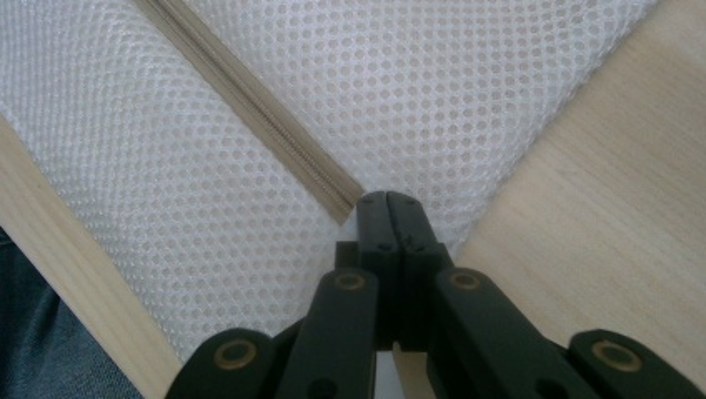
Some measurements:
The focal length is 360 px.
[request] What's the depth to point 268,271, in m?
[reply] 0.098 m
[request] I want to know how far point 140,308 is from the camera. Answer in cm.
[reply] 12.6 cm
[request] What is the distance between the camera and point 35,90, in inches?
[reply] 4.9 in
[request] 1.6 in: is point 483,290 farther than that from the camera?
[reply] yes
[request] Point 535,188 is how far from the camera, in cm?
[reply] 11.2 cm
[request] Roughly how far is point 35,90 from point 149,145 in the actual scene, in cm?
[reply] 5.7 cm
